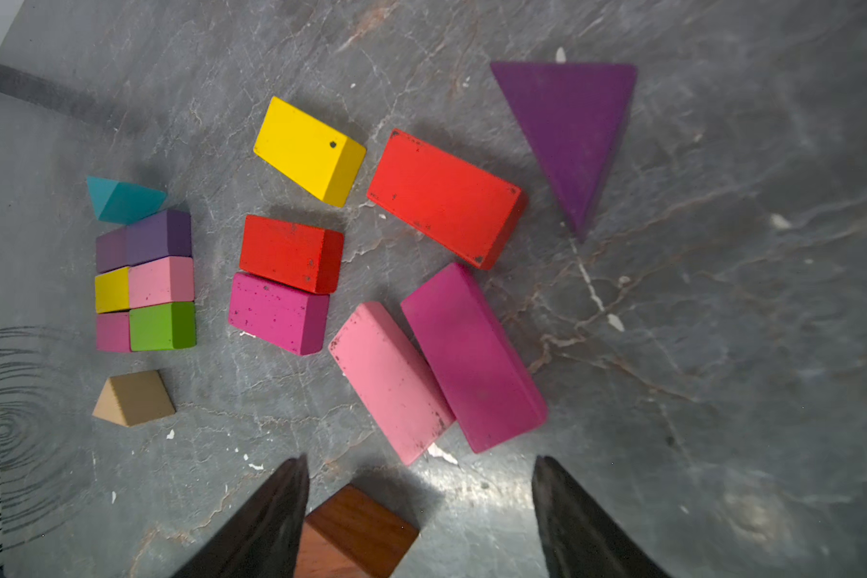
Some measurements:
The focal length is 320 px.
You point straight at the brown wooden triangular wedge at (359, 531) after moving 2.7 centimetres left and 6.0 centimetres down.
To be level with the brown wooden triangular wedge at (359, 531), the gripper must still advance 1.7 centimetres.
